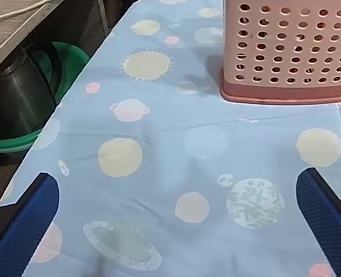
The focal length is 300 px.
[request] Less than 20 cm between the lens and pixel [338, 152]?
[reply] No
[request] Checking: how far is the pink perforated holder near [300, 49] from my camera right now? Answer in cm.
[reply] 27.2 cm
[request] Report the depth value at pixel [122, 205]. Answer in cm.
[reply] 27.0 cm
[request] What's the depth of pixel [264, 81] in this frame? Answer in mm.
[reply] 311 mm
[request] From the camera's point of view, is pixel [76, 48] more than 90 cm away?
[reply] No
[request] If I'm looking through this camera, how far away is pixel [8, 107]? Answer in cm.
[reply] 54.0 cm
